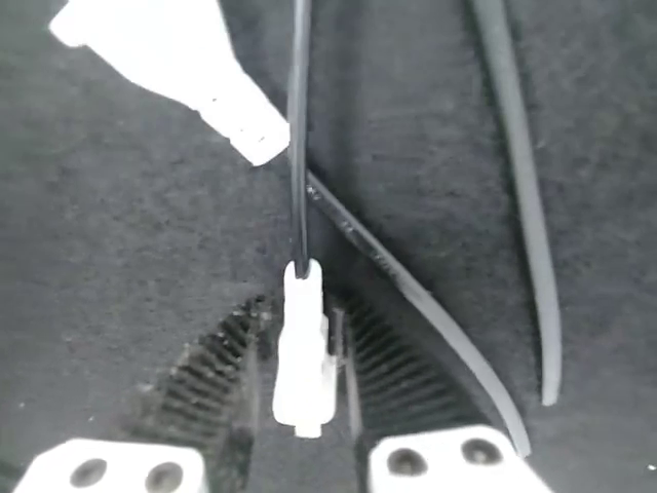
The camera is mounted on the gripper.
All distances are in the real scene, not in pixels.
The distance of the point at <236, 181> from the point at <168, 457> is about five centimetres.
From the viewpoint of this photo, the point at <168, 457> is seven centimetres away.
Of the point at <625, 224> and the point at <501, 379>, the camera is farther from the point at <501, 379>.
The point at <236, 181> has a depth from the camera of ten centimetres.
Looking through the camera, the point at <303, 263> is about ten centimetres away.
